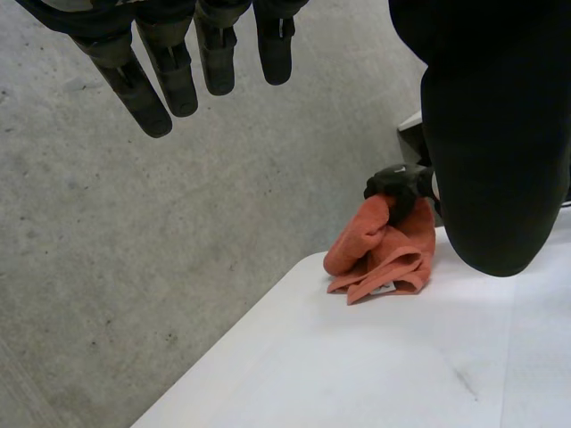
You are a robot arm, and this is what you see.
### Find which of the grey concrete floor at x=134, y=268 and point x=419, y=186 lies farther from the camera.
The grey concrete floor at x=134, y=268 is the farther one.

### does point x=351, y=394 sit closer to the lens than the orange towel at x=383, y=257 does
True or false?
True.

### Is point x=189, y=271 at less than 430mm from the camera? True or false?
False.

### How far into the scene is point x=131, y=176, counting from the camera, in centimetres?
About 70.2cm from the camera.

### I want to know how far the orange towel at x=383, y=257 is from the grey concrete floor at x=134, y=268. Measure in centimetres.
Around 47.4cm, point to point.

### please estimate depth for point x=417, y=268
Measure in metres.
I'd say 0.609m.

